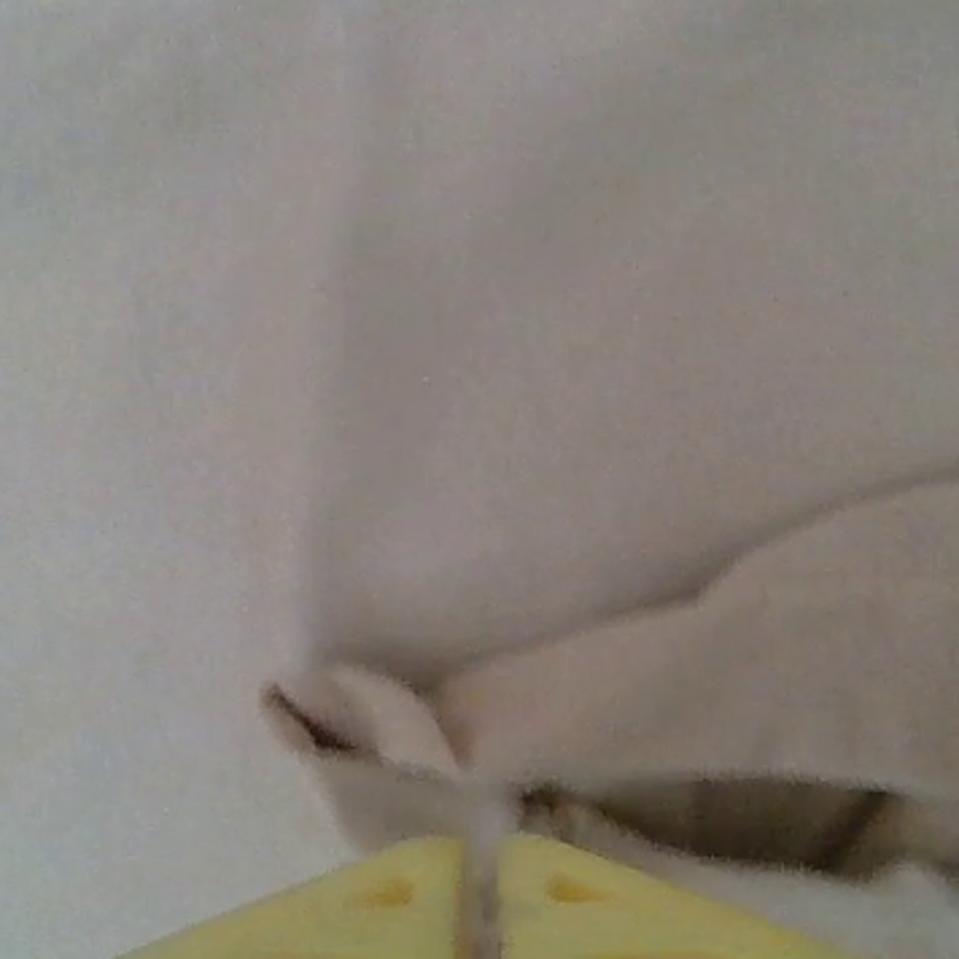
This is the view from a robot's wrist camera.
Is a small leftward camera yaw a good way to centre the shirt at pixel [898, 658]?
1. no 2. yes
1.
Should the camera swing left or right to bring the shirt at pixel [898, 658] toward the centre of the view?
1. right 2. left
1.
